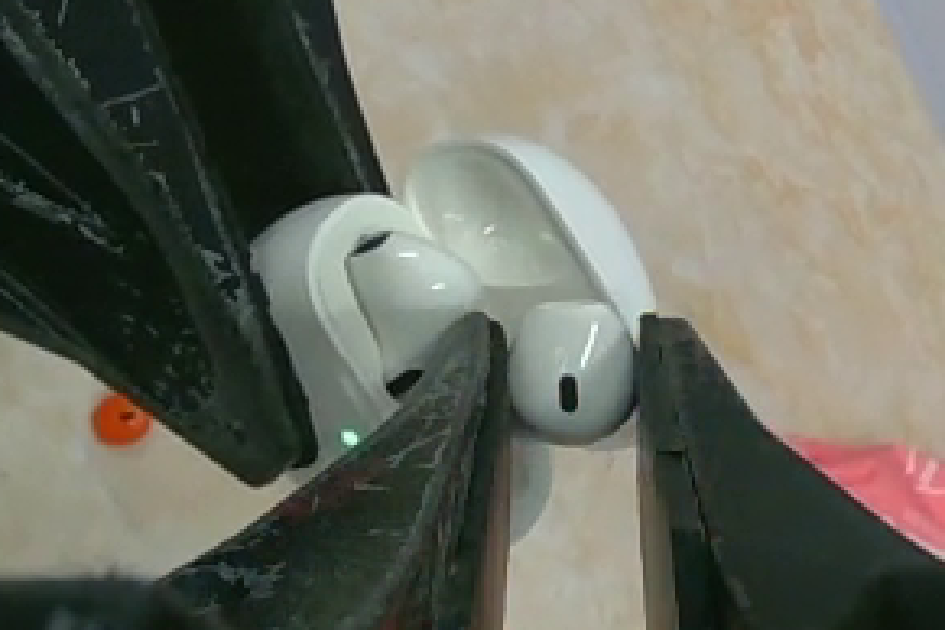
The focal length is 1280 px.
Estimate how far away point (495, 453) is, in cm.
10.8
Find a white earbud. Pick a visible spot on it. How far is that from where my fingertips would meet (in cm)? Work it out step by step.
Where the fingertips would meet: at (588, 336), depth ≈ 14.9 cm
White earbud: at (573, 349), depth ≈ 13.7 cm
Ahead = object depth − fingertip depth = 13.7 − 14.9 = -1.2 cm
Right of the fingertips ≈ -0.1 cm
Down from the fingertips ≈ 0.0 cm
Total distance = √(ahead² + right² + down²) = √((-1.2)² + (-0.1)² + 0.0²) = 1.2 cm
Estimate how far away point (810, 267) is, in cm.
61.7
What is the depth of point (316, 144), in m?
0.15
